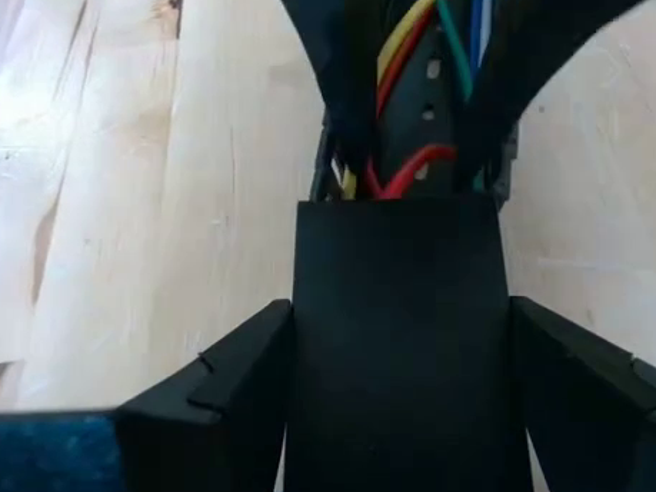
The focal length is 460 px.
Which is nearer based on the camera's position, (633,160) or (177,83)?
(633,160)

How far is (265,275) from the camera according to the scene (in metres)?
0.162

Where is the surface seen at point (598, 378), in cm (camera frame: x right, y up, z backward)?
(4.1, -2.0, -6.6)

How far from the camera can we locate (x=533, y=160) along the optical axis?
0.166 metres

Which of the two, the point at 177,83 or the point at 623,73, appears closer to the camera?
the point at 623,73

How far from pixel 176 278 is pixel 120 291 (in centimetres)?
2.0

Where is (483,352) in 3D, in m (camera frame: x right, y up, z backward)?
(0.032, -0.022, -0.092)

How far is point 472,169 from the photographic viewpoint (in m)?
0.111

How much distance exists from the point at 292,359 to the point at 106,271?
0.361 ft

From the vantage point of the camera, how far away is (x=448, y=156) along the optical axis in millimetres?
118

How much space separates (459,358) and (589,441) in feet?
0.093

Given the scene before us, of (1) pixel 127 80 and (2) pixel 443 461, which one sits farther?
(1) pixel 127 80

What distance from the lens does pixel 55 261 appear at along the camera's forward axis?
0.180 m

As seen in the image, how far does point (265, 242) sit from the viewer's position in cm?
16.8

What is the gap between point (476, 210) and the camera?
10.5 cm

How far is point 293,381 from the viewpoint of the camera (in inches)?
3.70

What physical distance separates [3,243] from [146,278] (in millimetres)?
65

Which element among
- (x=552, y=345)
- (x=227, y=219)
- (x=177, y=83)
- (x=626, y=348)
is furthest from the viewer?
(x=177, y=83)

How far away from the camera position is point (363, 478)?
0.087 m

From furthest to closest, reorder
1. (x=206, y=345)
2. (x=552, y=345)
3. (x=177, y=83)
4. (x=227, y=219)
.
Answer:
(x=177, y=83)
(x=227, y=219)
(x=206, y=345)
(x=552, y=345)

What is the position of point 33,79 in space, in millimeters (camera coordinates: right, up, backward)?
(-140, 80, -230)

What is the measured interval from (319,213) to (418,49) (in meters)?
0.061

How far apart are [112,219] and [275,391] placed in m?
0.132
